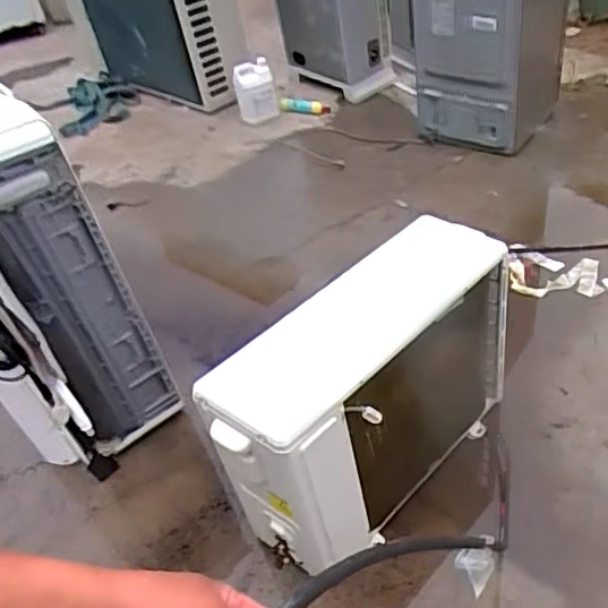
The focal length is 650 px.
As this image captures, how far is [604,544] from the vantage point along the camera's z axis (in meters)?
1.470

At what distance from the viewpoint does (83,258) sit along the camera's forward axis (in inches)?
69.29

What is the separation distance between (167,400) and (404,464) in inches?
31.52

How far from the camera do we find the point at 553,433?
5.694 feet

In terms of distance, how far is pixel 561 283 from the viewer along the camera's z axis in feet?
7.632

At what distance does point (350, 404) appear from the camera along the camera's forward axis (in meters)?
1.311

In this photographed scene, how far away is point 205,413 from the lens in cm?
133.5

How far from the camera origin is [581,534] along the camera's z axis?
1503 millimetres

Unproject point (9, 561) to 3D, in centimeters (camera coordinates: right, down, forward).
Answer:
(-17.6, 16.1, 42.7)

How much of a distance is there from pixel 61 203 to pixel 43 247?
0.109m

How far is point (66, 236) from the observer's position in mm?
1723

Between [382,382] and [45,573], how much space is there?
3.383ft

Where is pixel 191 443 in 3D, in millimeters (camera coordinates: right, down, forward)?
(-321, 431, 2028)

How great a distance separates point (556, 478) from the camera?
1.627 metres

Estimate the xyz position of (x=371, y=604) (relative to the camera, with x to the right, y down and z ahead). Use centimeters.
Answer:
(15.8, 71.6, 146.0)

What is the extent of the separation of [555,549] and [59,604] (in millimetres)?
1388

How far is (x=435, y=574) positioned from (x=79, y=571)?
3.965 ft
